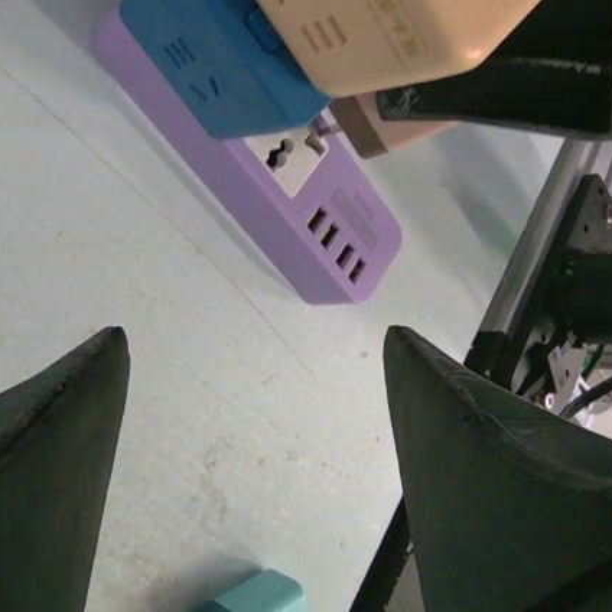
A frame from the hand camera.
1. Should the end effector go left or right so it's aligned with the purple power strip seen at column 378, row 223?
Right.
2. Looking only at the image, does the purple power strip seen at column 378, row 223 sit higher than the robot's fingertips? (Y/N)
Y.
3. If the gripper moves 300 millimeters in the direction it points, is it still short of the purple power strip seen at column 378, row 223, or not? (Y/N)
N.
